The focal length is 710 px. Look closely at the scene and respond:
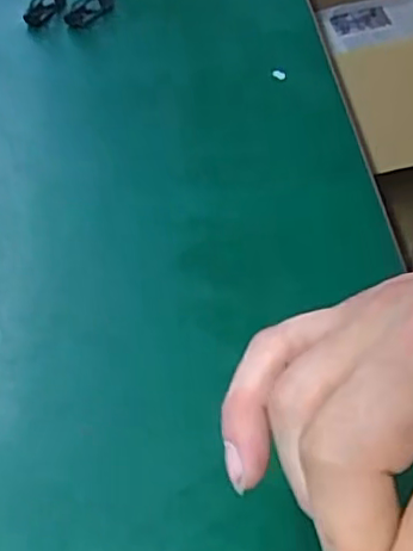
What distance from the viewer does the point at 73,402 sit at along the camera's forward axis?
323 mm

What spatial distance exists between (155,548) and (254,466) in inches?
3.58

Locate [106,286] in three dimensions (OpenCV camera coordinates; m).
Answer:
(-0.051, 0.006, 0.363)

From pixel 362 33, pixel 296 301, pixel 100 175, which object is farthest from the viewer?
pixel 362 33

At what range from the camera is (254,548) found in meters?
0.28

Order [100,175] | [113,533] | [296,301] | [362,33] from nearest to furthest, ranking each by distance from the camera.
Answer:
[113,533], [296,301], [100,175], [362,33]

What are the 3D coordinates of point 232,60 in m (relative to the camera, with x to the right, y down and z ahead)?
(0.017, -0.145, 0.482)

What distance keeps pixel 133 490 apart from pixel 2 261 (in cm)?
14.2

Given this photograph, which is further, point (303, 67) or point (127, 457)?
point (303, 67)

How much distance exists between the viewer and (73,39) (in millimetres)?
483

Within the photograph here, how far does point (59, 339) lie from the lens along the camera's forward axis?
342 mm

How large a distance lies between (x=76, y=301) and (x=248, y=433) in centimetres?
16.0

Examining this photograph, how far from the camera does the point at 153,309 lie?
1.171 ft

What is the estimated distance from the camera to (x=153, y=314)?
0.35 meters

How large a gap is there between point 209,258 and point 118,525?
14.7 centimetres

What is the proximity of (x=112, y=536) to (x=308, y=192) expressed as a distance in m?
0.22

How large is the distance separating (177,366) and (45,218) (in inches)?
4.58

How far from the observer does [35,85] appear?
451mm

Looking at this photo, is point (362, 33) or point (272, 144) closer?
point (272, 144)

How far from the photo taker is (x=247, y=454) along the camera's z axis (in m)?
0.22

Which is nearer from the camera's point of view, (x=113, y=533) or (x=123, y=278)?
(x=113, y=533)

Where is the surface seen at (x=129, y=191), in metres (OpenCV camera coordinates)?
(-0.044, -0.048, 0.402)

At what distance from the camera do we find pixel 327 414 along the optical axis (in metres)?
0.18
